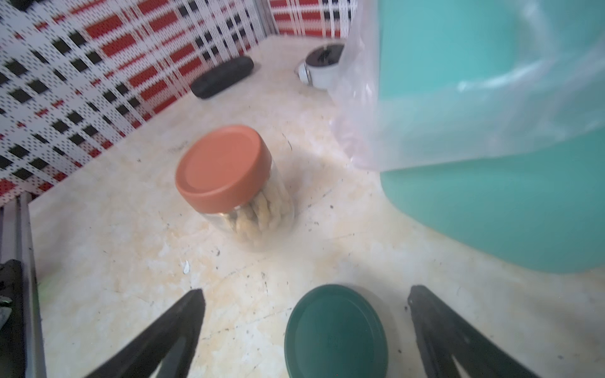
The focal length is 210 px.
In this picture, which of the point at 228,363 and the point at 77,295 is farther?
the point at 77,295

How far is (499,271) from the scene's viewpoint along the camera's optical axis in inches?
7.20

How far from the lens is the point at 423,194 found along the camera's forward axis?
182 millimetres

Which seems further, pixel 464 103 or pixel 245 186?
pixel 245 186

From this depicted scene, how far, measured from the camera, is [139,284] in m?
0.257

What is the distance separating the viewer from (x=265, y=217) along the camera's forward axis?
7.85 inches

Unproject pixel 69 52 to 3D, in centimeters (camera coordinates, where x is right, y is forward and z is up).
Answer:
(-48.3, 43.4, 25.5)

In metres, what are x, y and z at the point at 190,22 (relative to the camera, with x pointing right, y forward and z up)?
(-0.303, 0.561, 0.405)

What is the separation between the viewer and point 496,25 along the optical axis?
0.249 feet

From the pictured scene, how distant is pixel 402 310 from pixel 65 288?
0.411 m

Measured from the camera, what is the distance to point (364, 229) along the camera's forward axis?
23.2 centimetres

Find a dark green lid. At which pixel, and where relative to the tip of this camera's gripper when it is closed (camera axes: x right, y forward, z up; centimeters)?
[335, 331], offset (2.5, 7.7, -6.0)

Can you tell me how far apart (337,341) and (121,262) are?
29.5 centimetres

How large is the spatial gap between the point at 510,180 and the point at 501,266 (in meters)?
0.106

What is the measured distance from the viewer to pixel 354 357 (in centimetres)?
16.1

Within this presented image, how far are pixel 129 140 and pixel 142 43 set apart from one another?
223 millimetres

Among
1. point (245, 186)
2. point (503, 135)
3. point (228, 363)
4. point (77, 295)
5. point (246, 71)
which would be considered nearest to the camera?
point (503, 135)

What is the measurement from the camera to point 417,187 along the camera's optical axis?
0.593 feet
